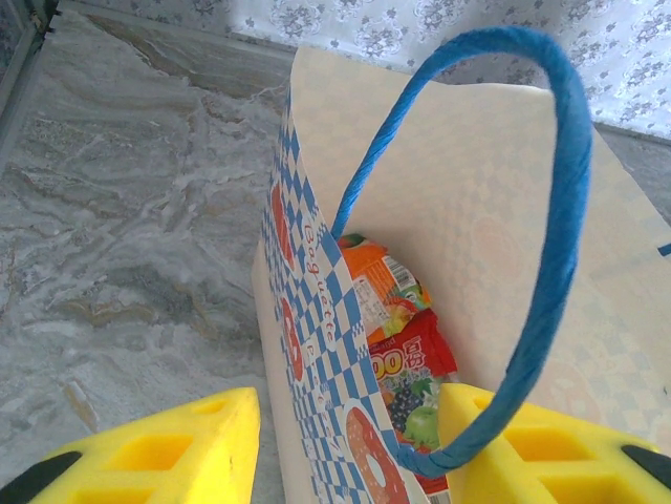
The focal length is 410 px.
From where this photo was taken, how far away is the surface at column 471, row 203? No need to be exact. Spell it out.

thirty-two centimetres

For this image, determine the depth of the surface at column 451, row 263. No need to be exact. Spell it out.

thirty-six centimetres

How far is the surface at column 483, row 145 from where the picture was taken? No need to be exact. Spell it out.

twenty-seven centimetres

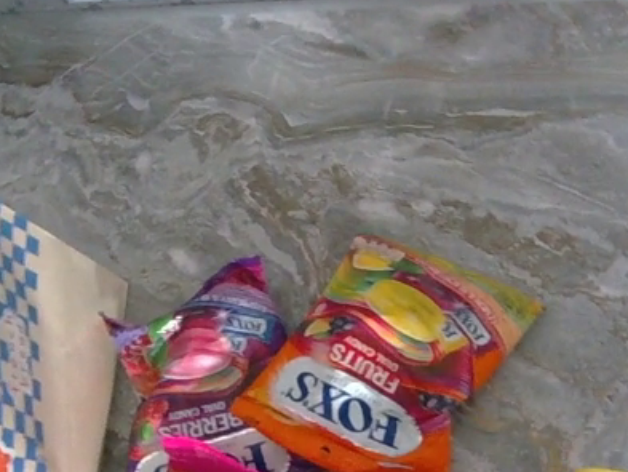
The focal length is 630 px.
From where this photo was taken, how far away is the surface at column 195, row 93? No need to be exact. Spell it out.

fifty-six centimetres

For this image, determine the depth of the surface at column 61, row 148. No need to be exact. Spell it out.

fifty-eight centimetres

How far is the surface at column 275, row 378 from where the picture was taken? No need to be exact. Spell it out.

thirty-eight centimetres

